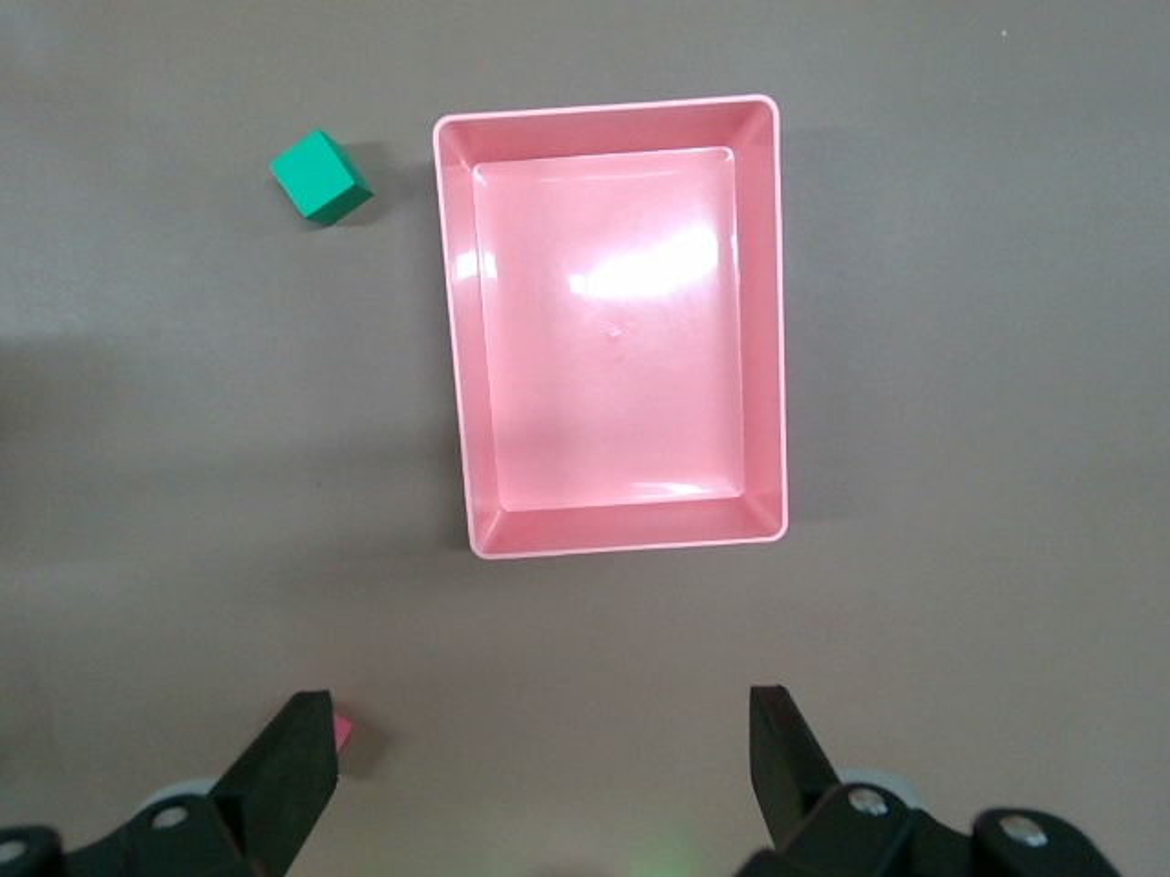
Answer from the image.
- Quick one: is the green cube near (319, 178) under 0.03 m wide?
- no
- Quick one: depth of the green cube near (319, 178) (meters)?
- ~0.542 m
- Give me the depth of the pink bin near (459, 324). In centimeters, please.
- ~52.3 cm
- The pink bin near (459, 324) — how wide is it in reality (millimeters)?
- ~244 mm
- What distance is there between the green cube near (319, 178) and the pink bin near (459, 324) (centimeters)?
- ~16.3 cm
